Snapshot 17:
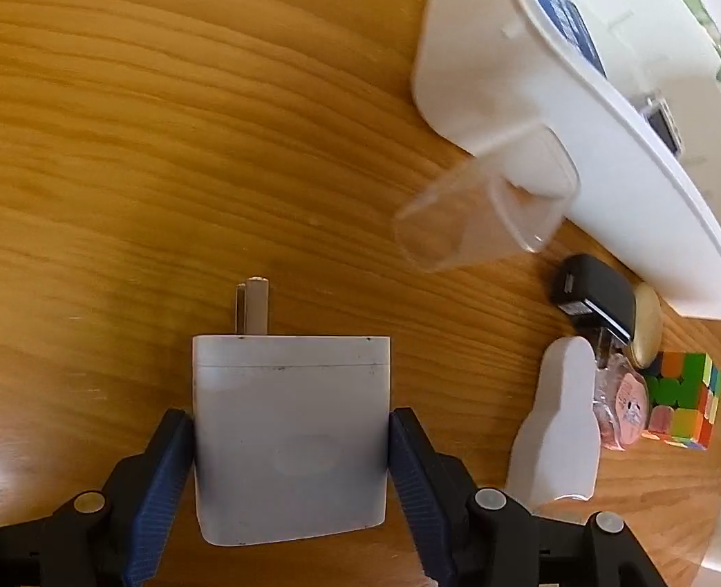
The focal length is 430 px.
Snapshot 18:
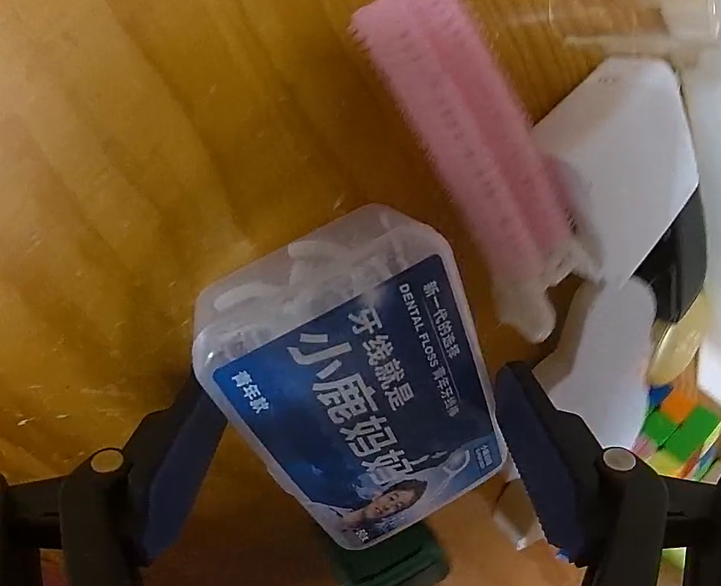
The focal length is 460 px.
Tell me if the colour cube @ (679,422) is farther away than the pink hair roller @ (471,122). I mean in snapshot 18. yep
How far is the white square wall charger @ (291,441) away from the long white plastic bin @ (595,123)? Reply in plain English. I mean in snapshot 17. Approximately 142 millimeters.
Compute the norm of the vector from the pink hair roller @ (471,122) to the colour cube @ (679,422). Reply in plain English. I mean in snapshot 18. That's roughly 195 millimeters.
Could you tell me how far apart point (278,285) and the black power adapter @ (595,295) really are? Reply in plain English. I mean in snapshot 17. Roughly 153 millimeters.
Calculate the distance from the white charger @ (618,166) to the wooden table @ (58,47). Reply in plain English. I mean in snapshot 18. Looks like 146 millimeters.
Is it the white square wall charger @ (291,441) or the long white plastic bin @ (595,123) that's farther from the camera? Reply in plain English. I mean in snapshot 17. The farther one is the long white plastic bin.
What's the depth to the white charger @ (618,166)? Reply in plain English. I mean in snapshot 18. It's 110 millimeters away.
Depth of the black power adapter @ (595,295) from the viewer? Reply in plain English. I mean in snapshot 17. The black power adapter @ (595,295) sits about 190 millimeters away.
